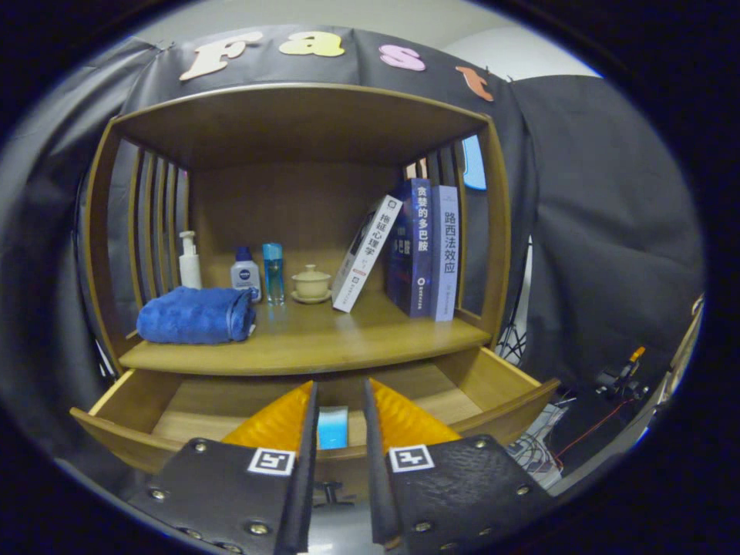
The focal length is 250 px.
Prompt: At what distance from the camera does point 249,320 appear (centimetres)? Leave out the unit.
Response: 35.3

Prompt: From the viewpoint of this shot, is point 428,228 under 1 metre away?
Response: Yep

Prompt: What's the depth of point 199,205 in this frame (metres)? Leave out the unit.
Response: 0.481

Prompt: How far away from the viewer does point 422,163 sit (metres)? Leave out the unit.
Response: 0.538

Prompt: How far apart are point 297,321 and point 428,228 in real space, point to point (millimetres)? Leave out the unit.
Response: 285

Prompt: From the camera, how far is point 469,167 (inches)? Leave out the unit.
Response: 29.7

